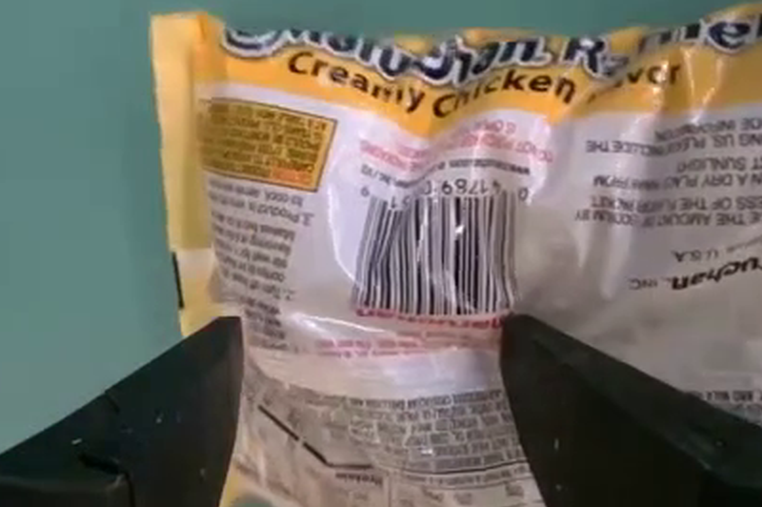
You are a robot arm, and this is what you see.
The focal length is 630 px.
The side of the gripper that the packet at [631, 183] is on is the right.
